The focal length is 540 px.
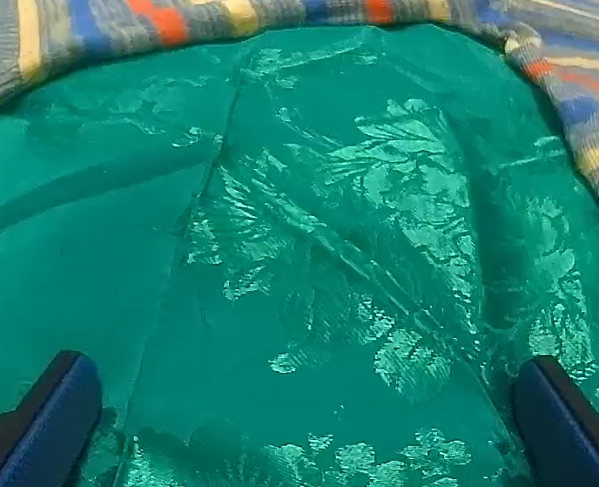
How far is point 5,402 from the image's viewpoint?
0.313ft

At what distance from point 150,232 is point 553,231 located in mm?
108

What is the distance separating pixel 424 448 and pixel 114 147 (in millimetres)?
115

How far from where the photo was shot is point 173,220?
0.131 metres

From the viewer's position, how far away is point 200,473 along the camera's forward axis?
3.69 inches

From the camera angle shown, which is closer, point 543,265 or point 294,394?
point 294,394

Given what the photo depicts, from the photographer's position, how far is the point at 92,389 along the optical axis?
99 millimetres

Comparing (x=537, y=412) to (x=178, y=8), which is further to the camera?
(x=178, y=8)

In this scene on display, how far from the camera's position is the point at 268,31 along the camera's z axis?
0.197m

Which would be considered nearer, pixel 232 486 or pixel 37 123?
pixel 232 486

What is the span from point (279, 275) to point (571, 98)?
0.423ft

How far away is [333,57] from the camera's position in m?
0.187

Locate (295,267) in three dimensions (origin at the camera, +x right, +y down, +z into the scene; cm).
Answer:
(-0.1, 0.6, 12.5)

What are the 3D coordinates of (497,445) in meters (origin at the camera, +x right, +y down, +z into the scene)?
(0.041, 0.042, 0.100)

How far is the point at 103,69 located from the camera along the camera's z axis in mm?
176

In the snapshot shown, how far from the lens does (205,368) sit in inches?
4.22

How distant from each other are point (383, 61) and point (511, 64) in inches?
2.28

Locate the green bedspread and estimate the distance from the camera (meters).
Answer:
(225, 242), 0.128 meters
